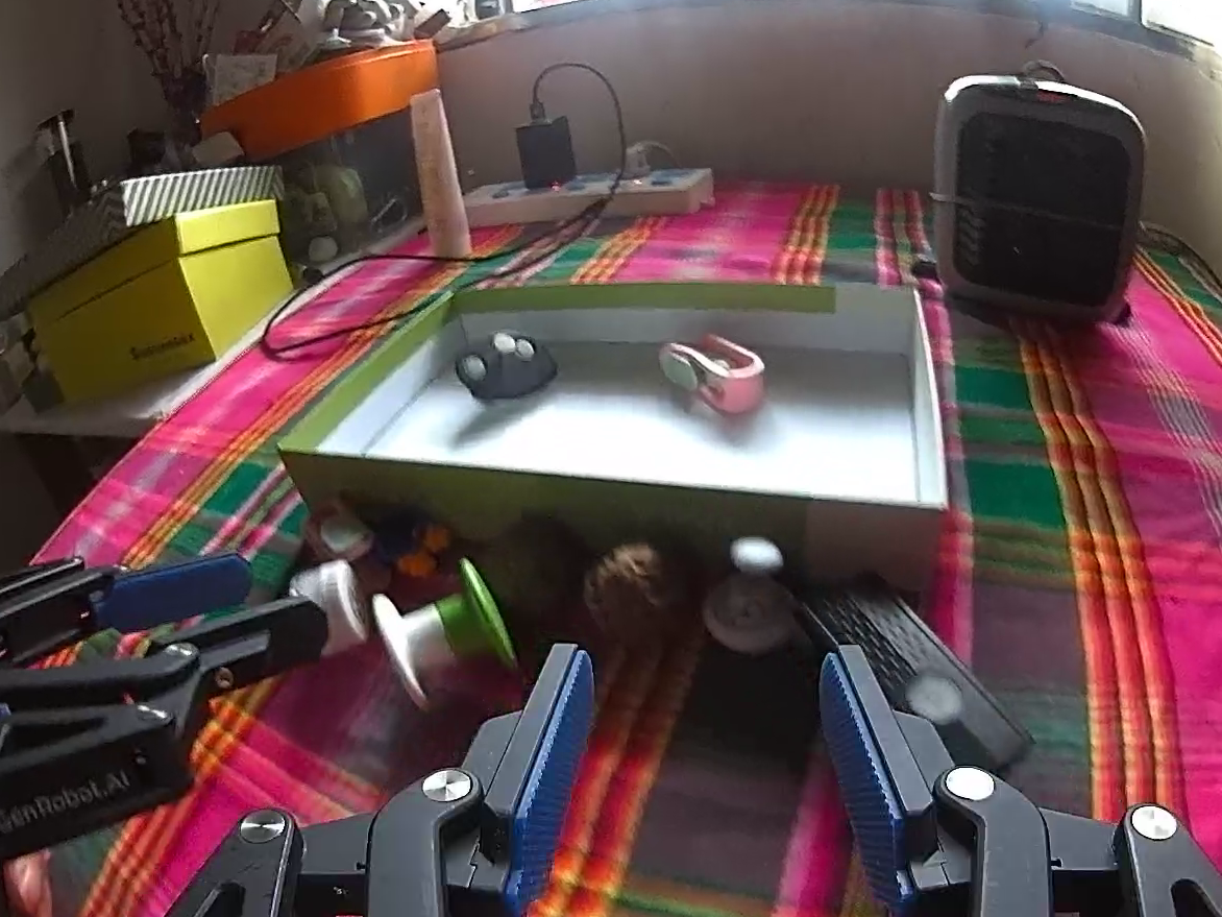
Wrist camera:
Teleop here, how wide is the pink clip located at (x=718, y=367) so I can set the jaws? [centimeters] ~2.8 cm.
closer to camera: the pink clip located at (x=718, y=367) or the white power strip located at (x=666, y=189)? The pink clip.
